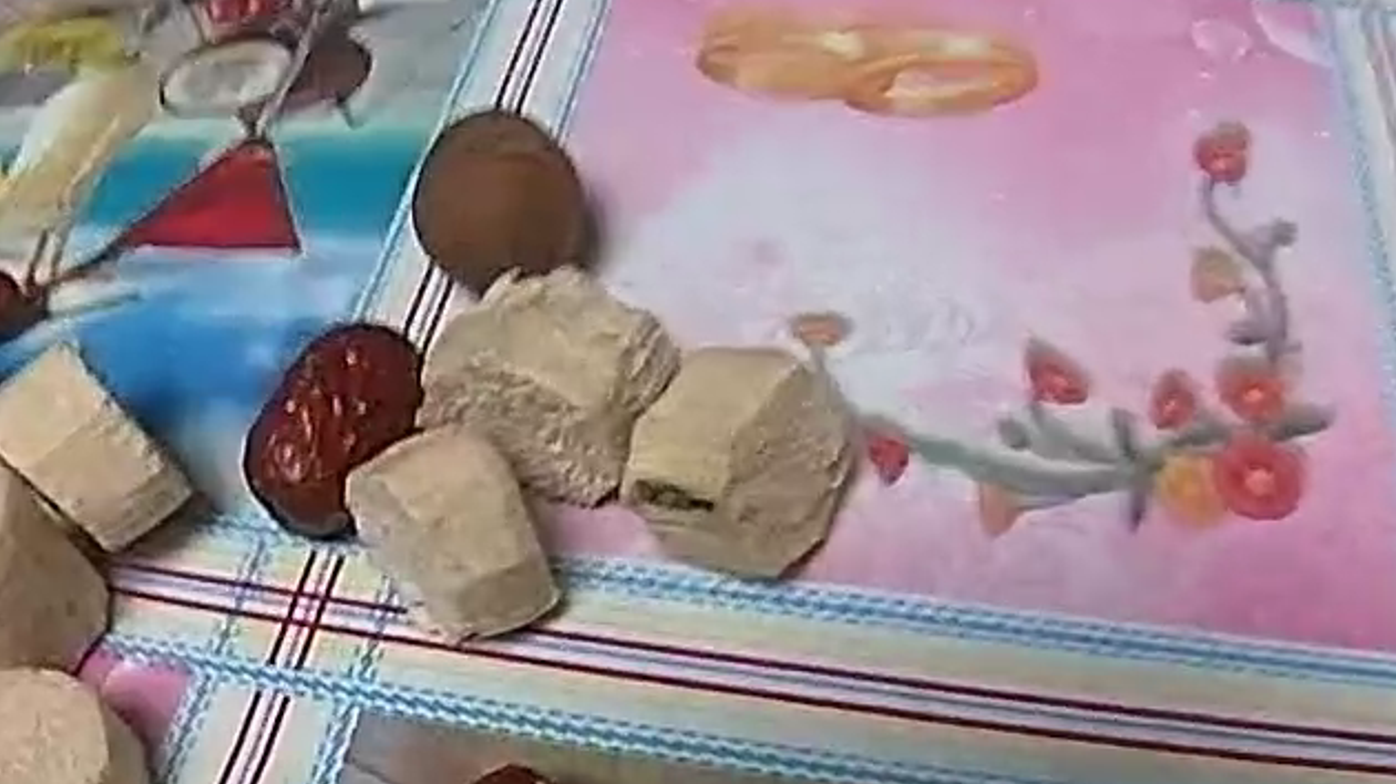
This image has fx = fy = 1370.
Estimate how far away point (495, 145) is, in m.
0.17
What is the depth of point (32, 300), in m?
0.20
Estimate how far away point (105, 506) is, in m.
0.15
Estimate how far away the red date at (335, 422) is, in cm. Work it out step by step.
Real span ~ 2.6 cm
Opposite edges: (276, 517), (394, 330)
Apparent span = sqrt((394 - 276)**2 + (517 - 330)**2) = 221 px
Distance = focal length * real span / apparent span = 1370 * 2.6 / 221 = 16.1 cm
